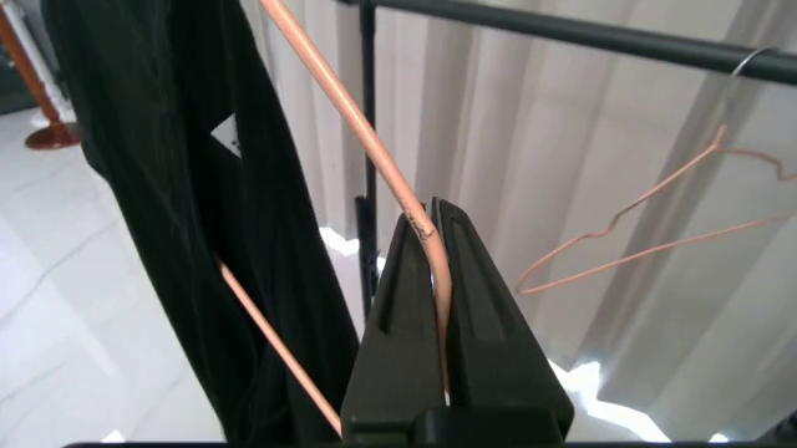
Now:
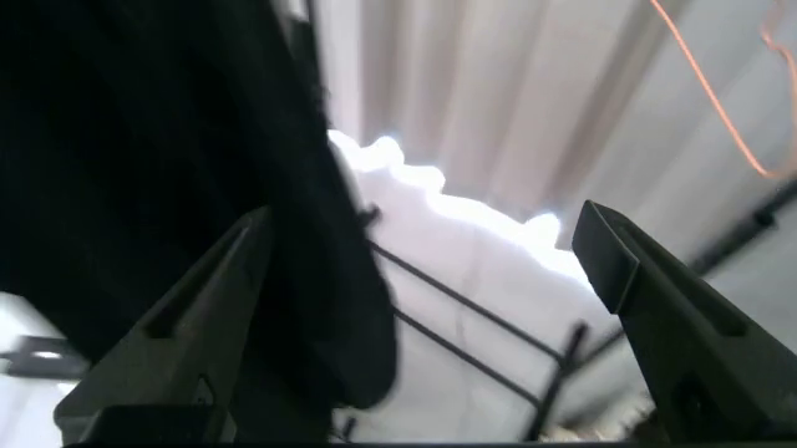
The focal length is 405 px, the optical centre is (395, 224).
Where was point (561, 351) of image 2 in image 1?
out of view
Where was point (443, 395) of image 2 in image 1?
out of view
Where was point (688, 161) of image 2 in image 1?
[725, 331]
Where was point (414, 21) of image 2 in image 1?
[454, 185]
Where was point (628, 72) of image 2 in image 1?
[653, 244]
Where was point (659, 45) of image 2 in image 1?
[679, 224]
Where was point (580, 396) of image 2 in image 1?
out of view
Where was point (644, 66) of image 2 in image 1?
[667, 241]
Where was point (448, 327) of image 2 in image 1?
out of view
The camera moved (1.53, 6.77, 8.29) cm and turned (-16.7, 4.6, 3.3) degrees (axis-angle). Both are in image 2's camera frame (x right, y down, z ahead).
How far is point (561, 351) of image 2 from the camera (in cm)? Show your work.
Same point in image 1: out of view, so can't triangulate
Depth: about 110.0 cm
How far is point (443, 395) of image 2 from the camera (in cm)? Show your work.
Same point in image 1: out of view, so can't triangulate
Depth: about 103.6 cm
